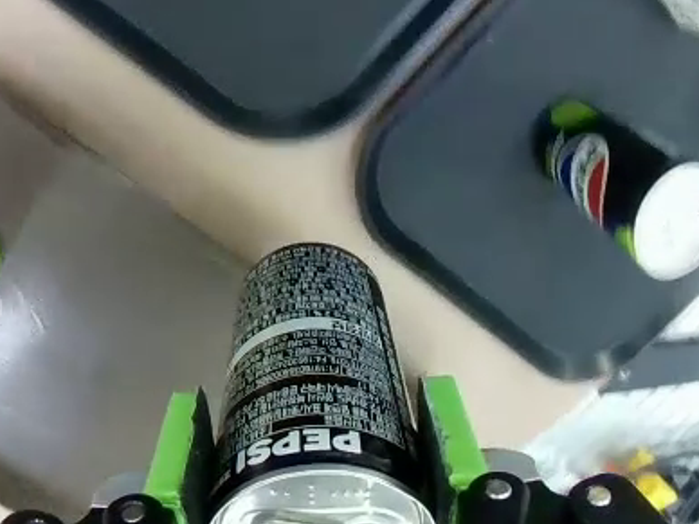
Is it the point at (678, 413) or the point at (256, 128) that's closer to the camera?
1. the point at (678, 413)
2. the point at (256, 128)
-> 2.
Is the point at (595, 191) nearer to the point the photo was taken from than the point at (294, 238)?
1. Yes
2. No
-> 1.
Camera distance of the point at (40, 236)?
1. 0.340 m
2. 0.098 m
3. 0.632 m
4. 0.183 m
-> 1.
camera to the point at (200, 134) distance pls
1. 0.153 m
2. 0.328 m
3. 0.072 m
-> 2.
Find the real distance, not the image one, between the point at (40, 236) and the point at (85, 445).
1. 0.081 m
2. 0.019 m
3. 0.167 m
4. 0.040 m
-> 3.
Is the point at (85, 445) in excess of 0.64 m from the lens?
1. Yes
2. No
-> 2.
